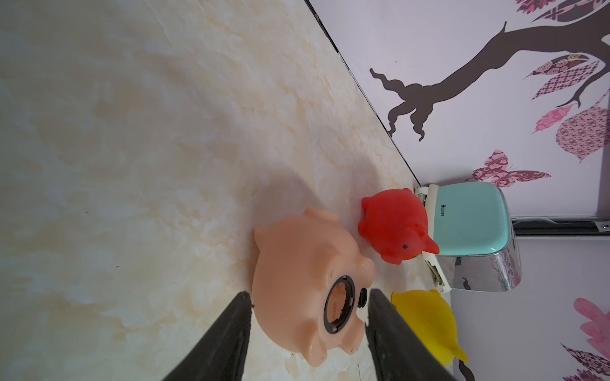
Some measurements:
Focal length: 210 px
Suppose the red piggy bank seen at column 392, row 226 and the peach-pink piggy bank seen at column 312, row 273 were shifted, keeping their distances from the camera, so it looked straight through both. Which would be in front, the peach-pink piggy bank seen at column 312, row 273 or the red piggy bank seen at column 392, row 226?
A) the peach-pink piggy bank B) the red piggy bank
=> A)
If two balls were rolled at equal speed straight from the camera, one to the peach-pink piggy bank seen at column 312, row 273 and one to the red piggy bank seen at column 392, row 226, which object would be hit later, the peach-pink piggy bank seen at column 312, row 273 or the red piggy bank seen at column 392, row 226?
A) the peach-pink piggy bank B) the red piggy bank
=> B)
